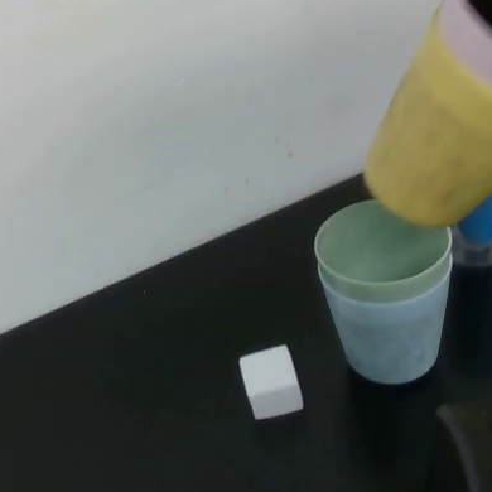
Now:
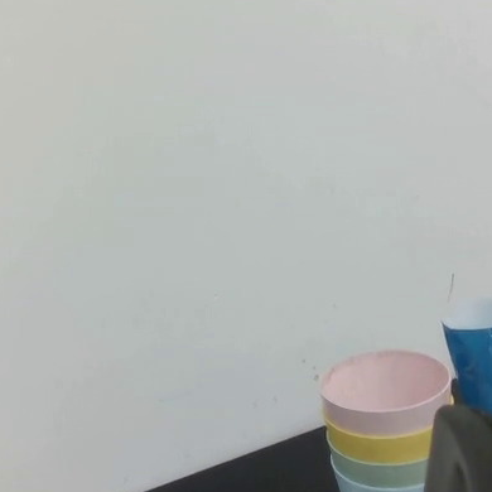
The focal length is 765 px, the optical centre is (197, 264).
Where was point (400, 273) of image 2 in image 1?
[385, 30]
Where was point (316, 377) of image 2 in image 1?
[290, 153]
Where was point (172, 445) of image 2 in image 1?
[143, 235]
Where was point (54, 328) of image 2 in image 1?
[2, 128]
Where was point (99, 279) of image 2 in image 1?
[46, 68]
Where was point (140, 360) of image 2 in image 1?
[102, 153]
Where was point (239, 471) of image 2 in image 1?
[213, 256]
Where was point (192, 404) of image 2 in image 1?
[161, 193]
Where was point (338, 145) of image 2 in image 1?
out of view
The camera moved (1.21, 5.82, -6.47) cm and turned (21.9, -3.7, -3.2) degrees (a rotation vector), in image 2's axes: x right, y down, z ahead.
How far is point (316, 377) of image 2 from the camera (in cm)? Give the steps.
Same point in image 1: (290, 153)
Lens distortion: small
Corrected for the turn = (290, 153) rotated by (-21.9, 3.7, 3.2) degrees = (341, 457)
Shift in y = 457 - 377 = 80 px
Pixels from centre = 457 - 264 = 193 px
Depth = (focal length · move down - pixels from centre · move ahead) / shift = (765 · 5.82 - 193 · (-6.47)) / 80 = (4452.3 - (-1248.71)) / 80 = 5701.01 / 80 = 71.3 cm
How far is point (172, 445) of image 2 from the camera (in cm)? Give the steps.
Same point in image 1: (143, 235)
Lens distortion: small
Corrected for the turn = (143, 235) rotated by (-21.9, 3.7, 3.2) degrees = (185, 536)
Shift in y = 536 - 445 = 91 px
Pixels from centre = 536 - 264 = 272 px
Depth = (focal length · move down - pixels from centre · move ahead) / shift = (765 · 5.82 - 272 · (-6.47)) / 91 = (4452.3 - (-1759.84)) / 91 = 6212.14 / 91 = 68.3 cm
